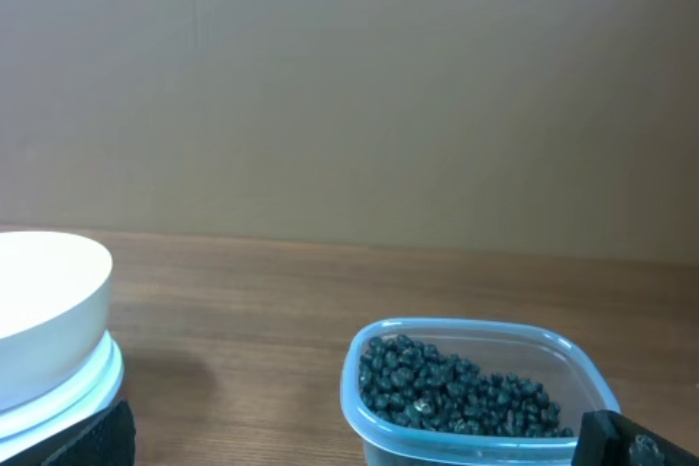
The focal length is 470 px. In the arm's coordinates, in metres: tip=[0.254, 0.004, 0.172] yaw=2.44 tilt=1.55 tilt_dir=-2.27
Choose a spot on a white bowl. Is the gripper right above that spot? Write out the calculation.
White bowl: pixel (6, 290)
Going straight down, the gripper lands: below the picture
Gap right in the picture ≈ -0.278 m
Gap up in the picture ≈ 0.248 m
Picture right, in the arm's axes = (cos(yaw), sin(yaw)) = (cos(2.44), sin(2.44)) = (-0.764, 0.645)
Picture up, in the arm's axes = (-sin(yaw), cos(yaw)) = (-0.645, -0.764)
Move = gap right × picture right + gap up × picture up = -0.278 × (-0.764, 0.645) + 0.248 × (-0.645, -0.764) = (0.052, -0.369) m
Target = tip + move = (0.254, 0.004) + (0.052, -0.369) = (0.306, -0.365) m
Length of the move = √(0.052² + (-0.369)²) = 0.373 m
Lined up (within 0.02 m)? 0.373 ≥ 0.02, so no
